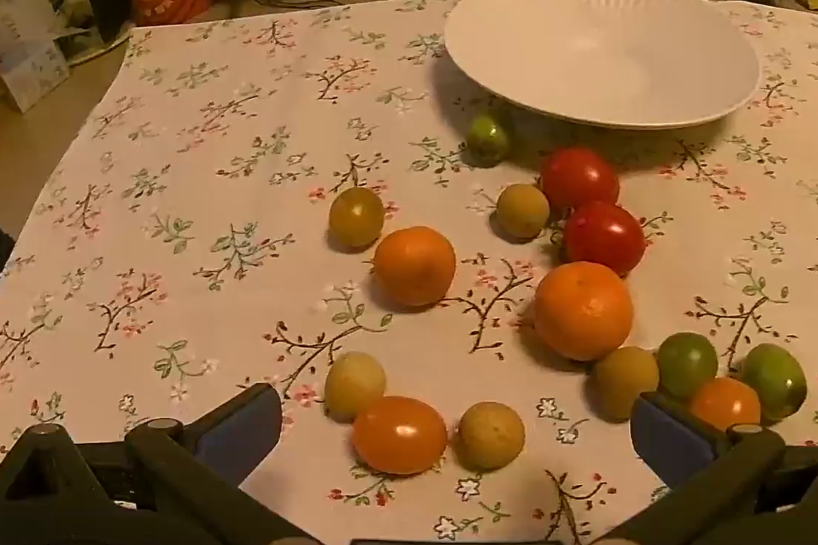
Q: 7 centimetres wide hole, the orange-yellow tomato at x=400, y=436 pass or not
A: yes
Q: I'd like to know the width of the orange fruit at x=584, y=313. Answer in cm.
A: roughly 4.1 centimetres
Q: Which has the larger distance to the camera, the orange-yellow tomato at x=400, y=436 or the white ribbed plate at x=604, y=48?
A: the white ribbed plate
